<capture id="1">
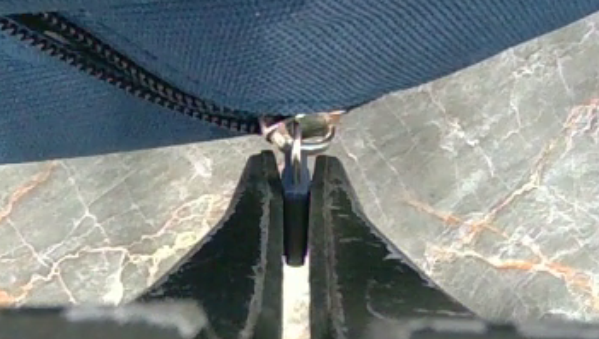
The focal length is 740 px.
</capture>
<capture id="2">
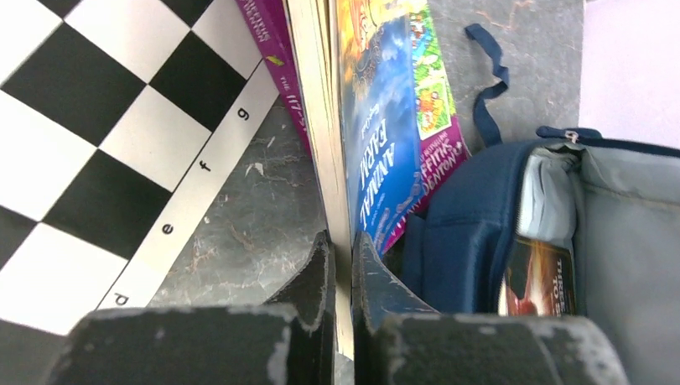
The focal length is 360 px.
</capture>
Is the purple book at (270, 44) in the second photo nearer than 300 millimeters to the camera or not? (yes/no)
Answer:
yes
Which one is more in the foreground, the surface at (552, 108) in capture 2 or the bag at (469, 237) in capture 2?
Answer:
the bag at (469, 237) in capture 2
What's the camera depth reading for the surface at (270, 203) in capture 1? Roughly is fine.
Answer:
about 115 millimeters
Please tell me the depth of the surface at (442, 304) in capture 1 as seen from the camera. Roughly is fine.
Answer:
about 81 millimeters
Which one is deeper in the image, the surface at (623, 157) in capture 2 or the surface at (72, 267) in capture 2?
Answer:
the surface at (623, 157) in capture 2
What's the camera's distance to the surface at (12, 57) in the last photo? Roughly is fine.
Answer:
about 143 millimeters
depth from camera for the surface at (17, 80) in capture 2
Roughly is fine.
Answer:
about 144 millimeters
